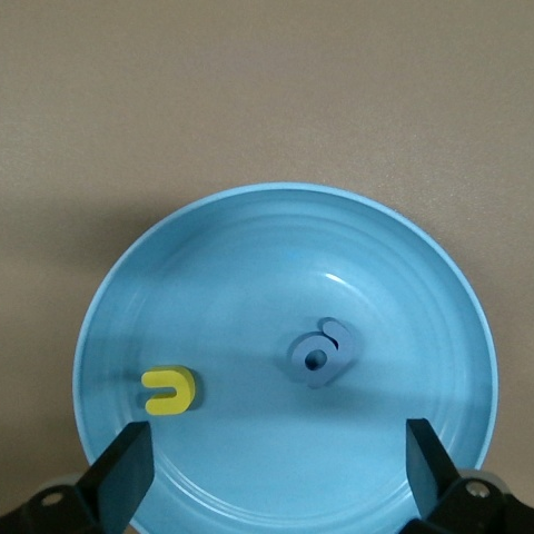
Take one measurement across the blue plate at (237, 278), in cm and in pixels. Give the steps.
Actual span: about 19.1 cm
Edges: (76, 358), (494, 358)
Apparent span = 494 - 76 = 418 px
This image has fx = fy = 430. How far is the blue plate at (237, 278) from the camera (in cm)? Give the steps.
Depth = focal length * actual span / apparent span = 430 * 19.1 / 418 = 19.6 cm
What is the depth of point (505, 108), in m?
0.21
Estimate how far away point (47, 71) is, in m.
0.20
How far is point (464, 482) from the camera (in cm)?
10.8
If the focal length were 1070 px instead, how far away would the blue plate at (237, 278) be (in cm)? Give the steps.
Depth = focal length * actual span / apparent span = 1070 * 19.1 / 418 = 48.9 cm
